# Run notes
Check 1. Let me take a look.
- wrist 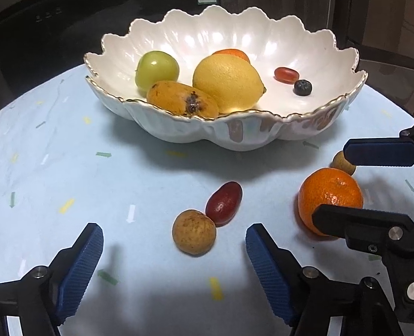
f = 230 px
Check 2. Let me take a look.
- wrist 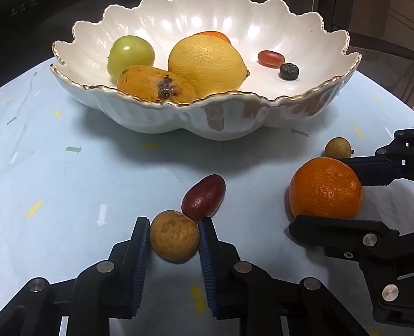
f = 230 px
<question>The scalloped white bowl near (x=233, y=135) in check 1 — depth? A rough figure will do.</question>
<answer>13 cm</answer>
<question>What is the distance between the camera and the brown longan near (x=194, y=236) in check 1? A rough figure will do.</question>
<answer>12 cm</answer>
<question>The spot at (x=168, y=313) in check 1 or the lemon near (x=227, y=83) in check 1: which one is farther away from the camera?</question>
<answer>The lemon near (x=227, y=83) in check 1</answer>
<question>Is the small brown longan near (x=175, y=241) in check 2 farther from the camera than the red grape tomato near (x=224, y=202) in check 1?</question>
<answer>No</answer>
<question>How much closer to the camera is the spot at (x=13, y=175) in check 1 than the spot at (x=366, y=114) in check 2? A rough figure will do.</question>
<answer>3 cm</answer>
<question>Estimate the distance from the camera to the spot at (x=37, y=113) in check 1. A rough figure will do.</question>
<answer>24 cm</answer>
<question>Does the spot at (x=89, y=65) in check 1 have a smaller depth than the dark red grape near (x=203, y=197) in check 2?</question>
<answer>No</answer>
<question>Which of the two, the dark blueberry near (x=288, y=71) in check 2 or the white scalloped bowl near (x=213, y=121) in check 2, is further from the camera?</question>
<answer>The dark blueberry</answer>
